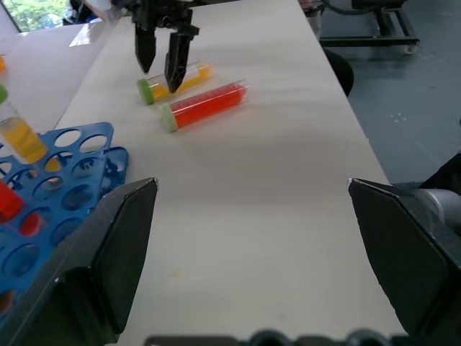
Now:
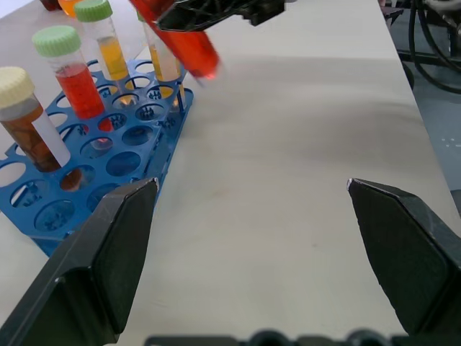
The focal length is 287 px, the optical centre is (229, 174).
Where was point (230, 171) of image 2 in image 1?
[179, 242]
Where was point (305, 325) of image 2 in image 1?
out of view
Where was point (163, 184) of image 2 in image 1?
hidden
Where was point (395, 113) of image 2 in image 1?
[338, 134]
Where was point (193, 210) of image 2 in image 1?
[145, 302]
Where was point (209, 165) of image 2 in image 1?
[155, 239]
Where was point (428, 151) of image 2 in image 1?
[376, 173]
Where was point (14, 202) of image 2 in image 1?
out of view
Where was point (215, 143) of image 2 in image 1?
[158, 209]
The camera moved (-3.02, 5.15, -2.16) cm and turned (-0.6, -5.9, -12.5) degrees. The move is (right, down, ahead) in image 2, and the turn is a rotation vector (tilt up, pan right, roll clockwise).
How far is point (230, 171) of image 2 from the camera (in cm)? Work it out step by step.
Same point in image 1: (179, 242)
Lens distortion: small
With the camera's turn undone = (179, 242) rotated by (0.6, 5.9, 12.5) degrees = (196, 229)
Shift in y = 229 - 171 = 58 px
Pixels from centre = 229 - 174 = 55 px
Depth = (focal length * move down - pixels from centre * move ahead) / shift = (287 * 5.15 - 55 * (-2.16)) / 58 = (1478.05 - (-118.8)) / 58 = 1596.85 / 58 = 27.5 cm
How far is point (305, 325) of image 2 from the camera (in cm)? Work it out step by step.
Same point in image 1: out of view, so can't triangulate
Estimated depth ≈ 17.7 cm
